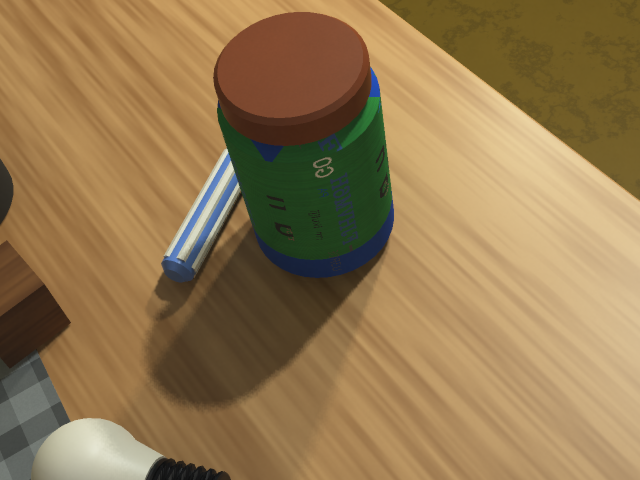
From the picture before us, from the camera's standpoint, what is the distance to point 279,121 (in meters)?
0.342

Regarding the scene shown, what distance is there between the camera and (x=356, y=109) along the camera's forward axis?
0.352 metres

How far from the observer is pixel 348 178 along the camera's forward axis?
0.371m

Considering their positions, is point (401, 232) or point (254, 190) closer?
point (254, 190)

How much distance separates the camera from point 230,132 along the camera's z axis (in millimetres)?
365

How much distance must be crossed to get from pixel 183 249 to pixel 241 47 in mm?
103

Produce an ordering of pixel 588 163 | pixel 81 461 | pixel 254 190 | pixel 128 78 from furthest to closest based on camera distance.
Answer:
pixel 128 78
pixel 588 163
pixel 254 190
pixel 81 461

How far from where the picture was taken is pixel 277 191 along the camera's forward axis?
14.64 inches

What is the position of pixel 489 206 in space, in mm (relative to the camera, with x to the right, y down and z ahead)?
(78, -15, 437)

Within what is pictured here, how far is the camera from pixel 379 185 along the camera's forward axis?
1.290 ft

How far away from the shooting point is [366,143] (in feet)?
1.199

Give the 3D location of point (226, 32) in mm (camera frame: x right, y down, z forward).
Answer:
(-52, -115, 528)

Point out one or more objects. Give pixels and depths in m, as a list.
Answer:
- screwdriver (202,222): 0.433 m

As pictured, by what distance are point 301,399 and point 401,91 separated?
17.5cm

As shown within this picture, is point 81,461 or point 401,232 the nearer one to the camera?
point 81,461

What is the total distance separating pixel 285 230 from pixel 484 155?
0.116m

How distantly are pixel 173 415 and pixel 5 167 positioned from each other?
169 millimetres

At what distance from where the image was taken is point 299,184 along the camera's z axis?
0.366 meters
